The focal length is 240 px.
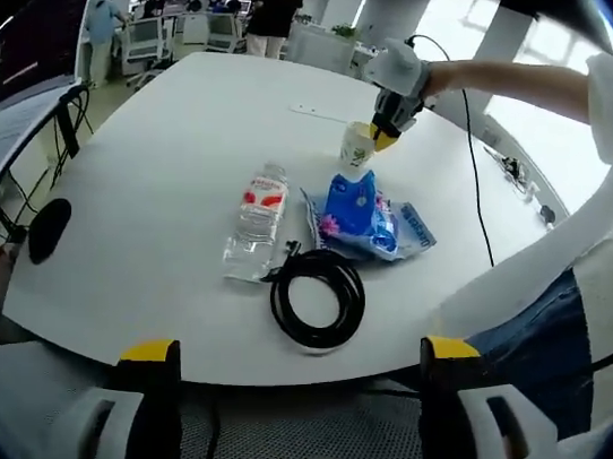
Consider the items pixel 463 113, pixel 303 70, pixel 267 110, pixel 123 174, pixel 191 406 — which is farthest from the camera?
pixel 463 113

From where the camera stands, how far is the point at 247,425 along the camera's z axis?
0.519 feet

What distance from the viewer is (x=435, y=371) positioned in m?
0.069

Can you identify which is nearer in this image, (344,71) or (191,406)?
(191,406)

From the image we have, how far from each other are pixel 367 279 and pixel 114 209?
1.185 feet

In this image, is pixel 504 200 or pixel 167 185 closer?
pixel 167 185

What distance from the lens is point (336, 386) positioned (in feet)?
0.699

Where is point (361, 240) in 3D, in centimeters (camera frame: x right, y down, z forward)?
(6.6, 1.3, 28.0)

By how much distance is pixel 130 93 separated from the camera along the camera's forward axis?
6.145 feet

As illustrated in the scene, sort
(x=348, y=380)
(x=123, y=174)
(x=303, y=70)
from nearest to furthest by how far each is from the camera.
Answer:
(x=348, y=380), (x=123, y=174), (x=303, y=70)

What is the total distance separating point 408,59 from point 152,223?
0.396 m

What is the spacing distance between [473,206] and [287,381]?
636 millimetres

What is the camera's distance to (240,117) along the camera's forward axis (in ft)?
1.534

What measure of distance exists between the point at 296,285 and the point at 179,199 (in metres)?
0.197

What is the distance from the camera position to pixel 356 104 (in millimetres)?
725

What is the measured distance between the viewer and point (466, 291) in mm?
341

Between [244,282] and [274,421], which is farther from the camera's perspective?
[244,282]

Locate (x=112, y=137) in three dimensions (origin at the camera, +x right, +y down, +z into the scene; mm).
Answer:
(-387, -191, 334)

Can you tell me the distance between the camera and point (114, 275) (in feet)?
0.672

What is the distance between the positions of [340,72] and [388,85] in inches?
59.25

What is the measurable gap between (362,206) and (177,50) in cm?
455.9

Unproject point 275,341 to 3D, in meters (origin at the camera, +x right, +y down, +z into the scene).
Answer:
(-0.031, 0.114, 0.223)

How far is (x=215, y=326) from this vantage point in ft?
0.703
